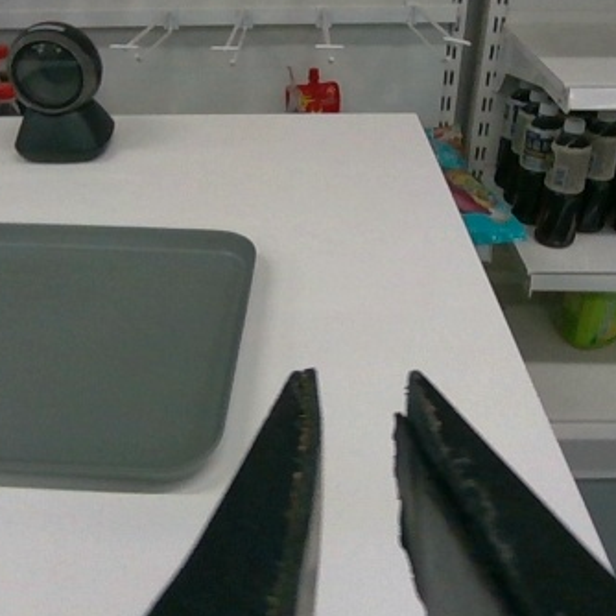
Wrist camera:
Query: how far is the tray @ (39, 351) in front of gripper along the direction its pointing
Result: Estimated 30.5 cm.
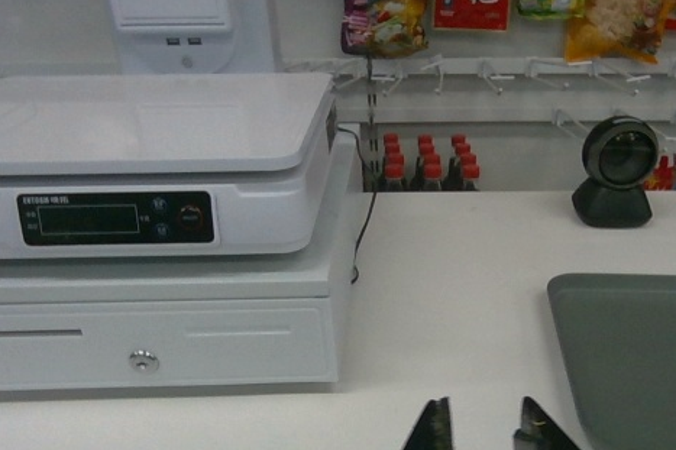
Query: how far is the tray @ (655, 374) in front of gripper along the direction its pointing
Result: Estimated 30.6 cm.
